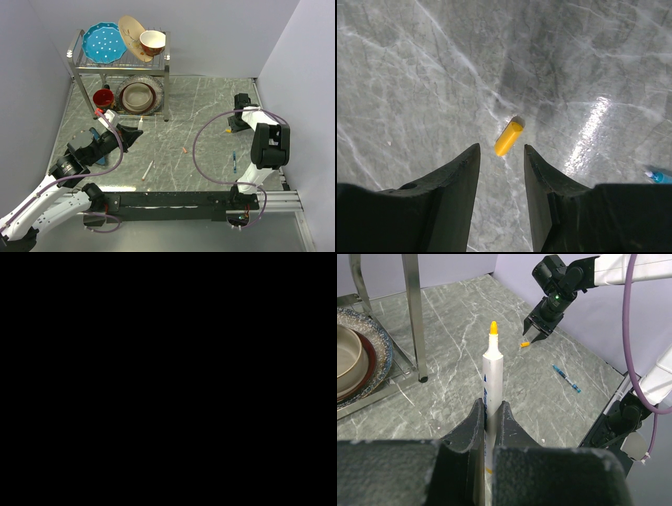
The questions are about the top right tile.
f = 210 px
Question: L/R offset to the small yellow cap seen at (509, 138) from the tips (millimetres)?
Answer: Right: 6mm.

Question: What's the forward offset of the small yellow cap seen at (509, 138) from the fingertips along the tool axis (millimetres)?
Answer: About 16mm.

